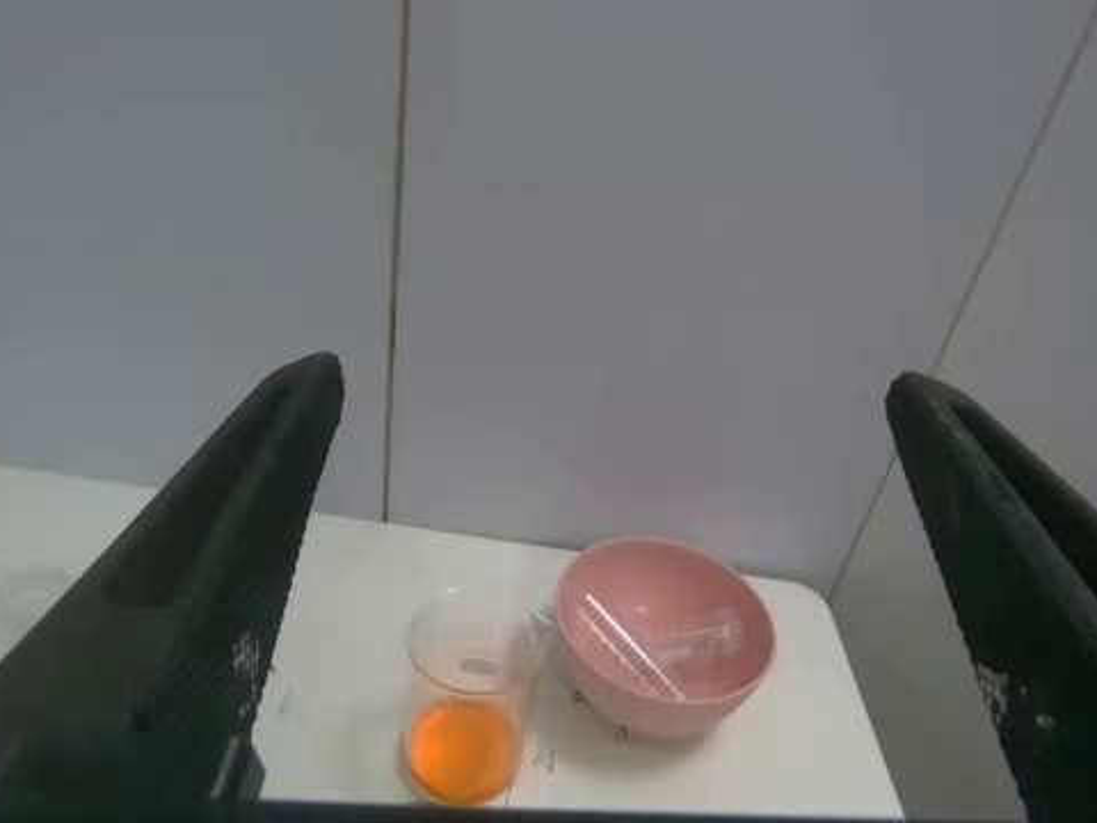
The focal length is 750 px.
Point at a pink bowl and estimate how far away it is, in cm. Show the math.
Location: (661, 714)
Edges: (555, 588), (755, 688)
Apparent size = sqrt((755 - 555)^2 + (688 - 588)^2) = 224 px
Physical size: about 14.6 cm
Depth = focal length * physical size / apparent size = 750 * 14.6 / 224 = 48.9 cm
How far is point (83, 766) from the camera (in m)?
0.059
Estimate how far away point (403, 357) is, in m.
0.563
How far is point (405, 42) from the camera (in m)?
0.451
